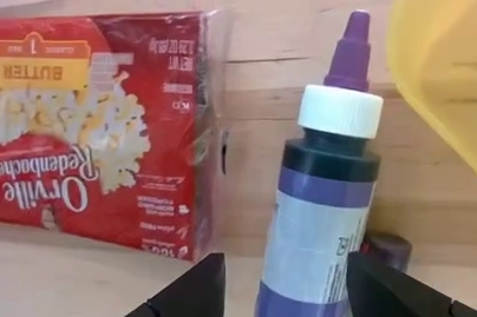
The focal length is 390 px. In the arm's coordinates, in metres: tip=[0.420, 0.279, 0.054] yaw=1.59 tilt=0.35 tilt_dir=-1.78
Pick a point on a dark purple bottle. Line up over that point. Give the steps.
Dark purple bottle: pixel (315, 239)
Where the gripper would land: (315, 245)
Error right in the image ≈ 0.000 m
Error up in the image ≈ 0.002 m
Image right, in the arm's axes = (cos(yaw), sin(yaw)) = (cos(1.59), sin(1.59)) = (-0.019, 1.000)
Image up, in the arm's axes = (-sin(yaw), cos(yaw)) = (-1.000, -0.019)
Move = error right × image right + error up × image up = 0.000 × (-0.019, 1.000) + 0.002 × (-1.000, -0.019) = (-0.002, 0.000) m
New position = tip + move = (0.420, 0.279) + (-0.002, 0.000) = (0.418, 0.279) m
Distance to move = √((-0.002)² + 0.000²) = 0.002 m
Lined up before moving (within 0.02 m)? 0.002 < 0.02, so yes
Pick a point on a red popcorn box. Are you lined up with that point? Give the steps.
Red popcorn box: pixel (72, 131)
Where the gripper would land: (315, 245)
Error right in the image ≈ -0.110 m
Error up in the image ≈ 0.036 m
Image right, in the arm's axes = (cos(yaw), sin(yaw)) = (cos(1.59), sin(1.59)) = (-0.019, 1.000)
Image up, in the arm's axes = (-sin(yaw), cos(yaw)) = (-1.000, -0.019)
Move = error right × image right + error up × image up = -0.110 × (-0.019, 1.000) + 0.036 × (-1.000, -0.019) = (-0.034, -0.111) m
New position = tip + move = (0.420, 0.279) + (-0.034, -0.111) = (0.386, 0.168) m
Distance to move = √((-0.034)² + (-0.111)²) = 0.116 m
Lined up (within 0.02 m)? 0.116 ≥ 0.02, so no
